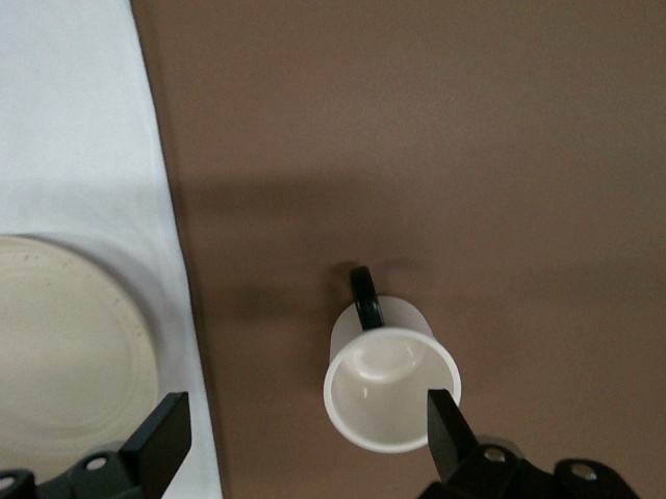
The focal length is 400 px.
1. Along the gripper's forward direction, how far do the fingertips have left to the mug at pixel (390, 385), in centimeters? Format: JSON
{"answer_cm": 18.6}
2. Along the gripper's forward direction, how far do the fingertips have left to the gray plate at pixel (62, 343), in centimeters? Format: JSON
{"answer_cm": 18.6}
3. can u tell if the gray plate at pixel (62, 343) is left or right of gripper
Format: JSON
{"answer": "left"}
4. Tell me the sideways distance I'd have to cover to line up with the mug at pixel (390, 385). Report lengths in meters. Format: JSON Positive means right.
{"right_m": 0.062}
